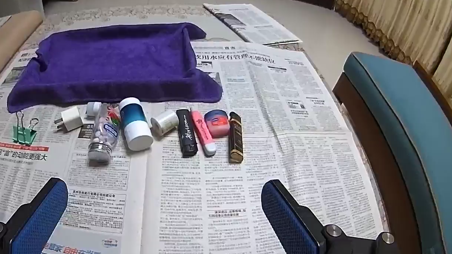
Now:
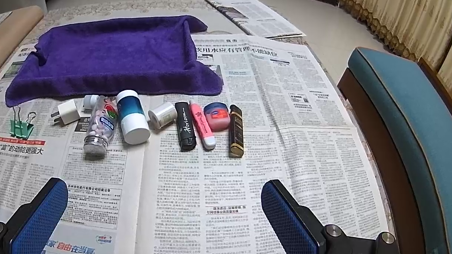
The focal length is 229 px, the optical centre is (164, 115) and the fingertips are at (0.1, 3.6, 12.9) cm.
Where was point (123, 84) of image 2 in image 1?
[125, 91]
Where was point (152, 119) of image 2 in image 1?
[154, 126]
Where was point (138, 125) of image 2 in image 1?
[142, 132]
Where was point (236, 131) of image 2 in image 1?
[235, 137]
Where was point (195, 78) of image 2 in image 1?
[195, 86]
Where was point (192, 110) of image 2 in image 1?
[193, 117]
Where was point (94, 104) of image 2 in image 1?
[98, 111]
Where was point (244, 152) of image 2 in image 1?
[244, 157]
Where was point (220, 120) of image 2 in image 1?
[220, 127]
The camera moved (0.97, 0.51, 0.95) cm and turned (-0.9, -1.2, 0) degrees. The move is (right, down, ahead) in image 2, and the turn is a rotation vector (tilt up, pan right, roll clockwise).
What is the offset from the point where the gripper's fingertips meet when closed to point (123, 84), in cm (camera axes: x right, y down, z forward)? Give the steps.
Same point in image 1: (125, 91)
Lens distortion: small
With the camera's turn undone = (125, 91) rotated by (0.9, 1.2, 0) degrees = (130, 87)
Shift in x = 130 - 123 = 7 px, too small to triangulate
Depth ≈ 35.9 cm
Right of the camera = (x - centre x) × depth / focal length = (123 - 164) × 35.9 / 229 = -6.4 cm
Down from the camera = (y - centre y) × depth / focal length = (84 - 115) × 35.9 / 229 = -4.9 cm
From the fingertips = (right, down, depth) - fingertips = (-6.4, -4.9, 35.9) - (0.1, 3.6, 12.9) = (-6.5, -8.5, 23.0) cm
Would closing now pinch that exact spot? no
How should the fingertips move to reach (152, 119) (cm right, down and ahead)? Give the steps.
Same point in image 1: (154, 126)
Lens distortion: small
With the camera's turn undone = (154, 126) rotated by (0.9, 1.2, 0) degrees = (159, 122)
Shift in x = 159 - 152 = 7 px, too small to triangulate
Depth ≈ 32.1 cm
Right of the camera = (x - centre x) × depth / focal length = (152 - 164) × 32.1 / 229 = -1.7 cm
Down from the camera = (y - centre y) × depth / focal length = (119 - 115) × 32.1 / 229 = 0.6 cm
From the fingertips = (right, down, depth) - fingertips = (-1.7, 0.6, 32.1) - (0.1, 3.6, 12.9) = (-1.8, -3.0, 19.2) cm
Would closing now pinch that exact spot? no
